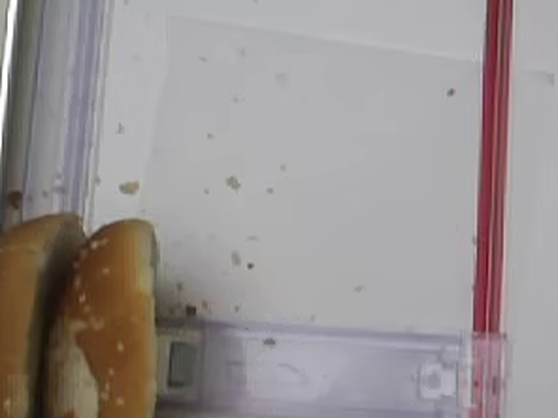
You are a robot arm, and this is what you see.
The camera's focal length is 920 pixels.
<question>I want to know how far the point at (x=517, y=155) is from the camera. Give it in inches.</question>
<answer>I'd estimate 14.0 in.</answer>
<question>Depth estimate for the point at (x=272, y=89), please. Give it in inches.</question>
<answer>Maybe 14.7 in.</answer>
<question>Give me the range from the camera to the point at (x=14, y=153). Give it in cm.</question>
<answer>The point at (x=14, y=153) sits about 38.2 cm away.</answer>
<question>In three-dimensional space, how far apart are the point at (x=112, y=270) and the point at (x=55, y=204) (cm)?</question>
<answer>It comes to 9.9 cm.</answer>
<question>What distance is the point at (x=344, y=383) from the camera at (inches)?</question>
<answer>That's 13.6 in.</answer>
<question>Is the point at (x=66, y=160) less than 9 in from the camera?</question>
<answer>Nope</answer>
